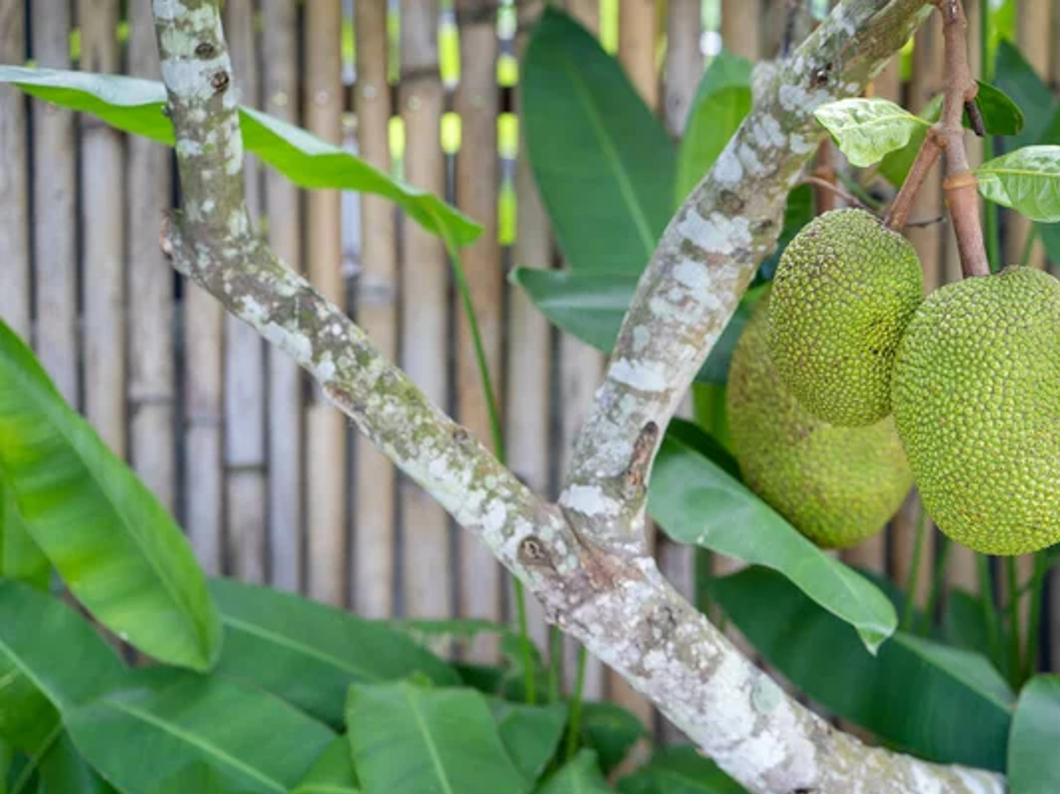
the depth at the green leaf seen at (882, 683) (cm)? About 154.0 cm from the camera.
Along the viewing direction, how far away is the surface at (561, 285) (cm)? I'd estimate 159.5 cm.
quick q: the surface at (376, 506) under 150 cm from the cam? No.
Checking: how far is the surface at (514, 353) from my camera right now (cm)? It's 194.8 cm away.
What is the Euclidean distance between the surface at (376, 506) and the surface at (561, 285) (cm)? Roughly 49.8 cm.
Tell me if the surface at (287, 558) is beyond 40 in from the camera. Yes.
